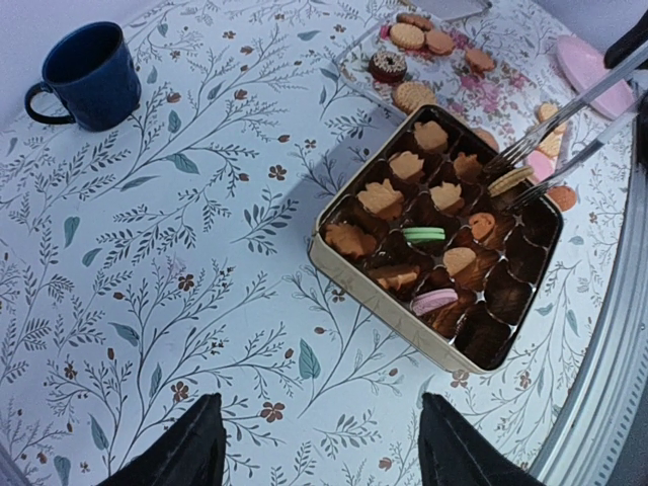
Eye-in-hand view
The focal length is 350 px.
To reach the orange cookie at pixel x=412, y=95, the pink plate at pixel x=579, y=60 would have to move horizontally in the image, toward the left.
Measured against the brown cookie at pixel x=383, y=201, the pink plate at pixel x=579, y=60 falls to the right in the image.
versus the brown cookie at pixel x=383, y=201, the pink plate at pixel x=579, y=60 in camera depth: farther
Along the image's vertical axis, the pink plate at pixel x=579, y=60 is displaced from the brown cookie at pixel x=383, y=201 in this direction: up.
The vertical direction in the picture that takes the brown cookie at pixel x=383, y=201 to the orange cookie at pixel x=412, y=95 is up.
